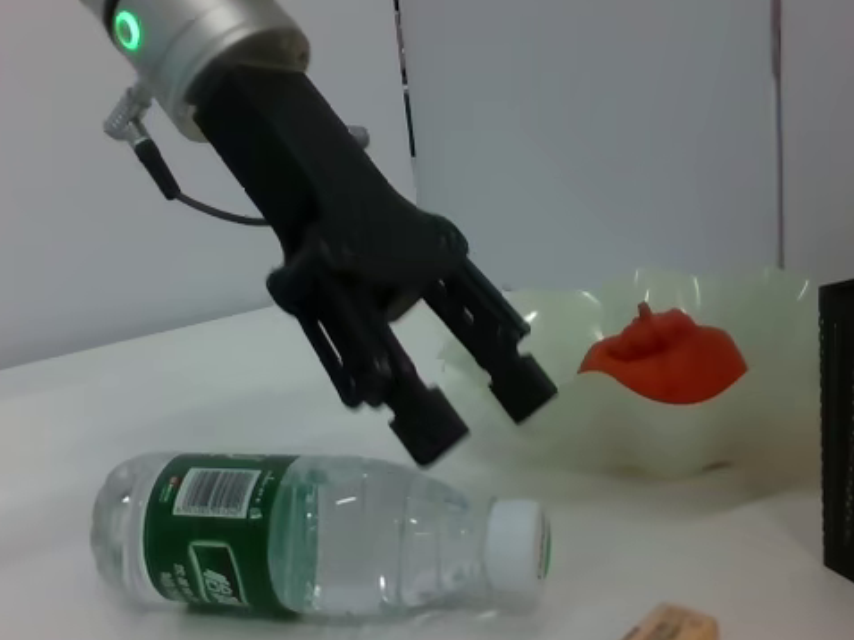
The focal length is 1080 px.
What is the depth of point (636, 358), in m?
0.521
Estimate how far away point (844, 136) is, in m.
0.579
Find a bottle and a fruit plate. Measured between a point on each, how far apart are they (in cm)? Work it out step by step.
Bottle: pixel (238, 535), depth ≈ 39.9 cm
Fruit plate: pixel (599, 424), depth ≈ 48.4 cm
Difference across the image ≈ 15.2 cm
Depth difference = 48.4 - 39.9 = 8.5 cm
Distance = √(difference across the image² + depth difference²) = √(15.2² + 8.5²) = 17.4 cm
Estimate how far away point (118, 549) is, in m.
0.426
